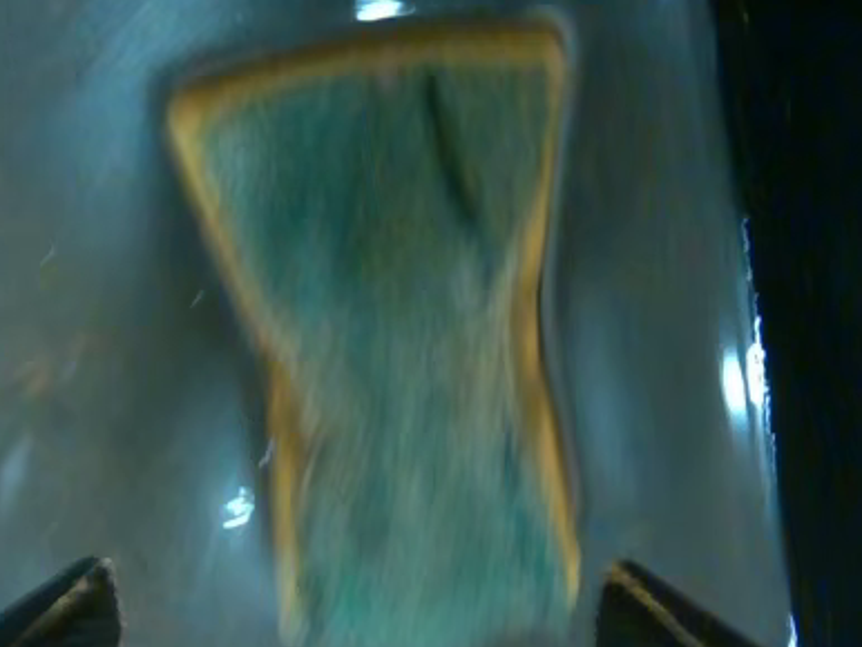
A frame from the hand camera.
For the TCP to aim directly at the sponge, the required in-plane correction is 0.001 metres to the right and 0.053 metres up.
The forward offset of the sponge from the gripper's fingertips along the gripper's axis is 0.025 metres.
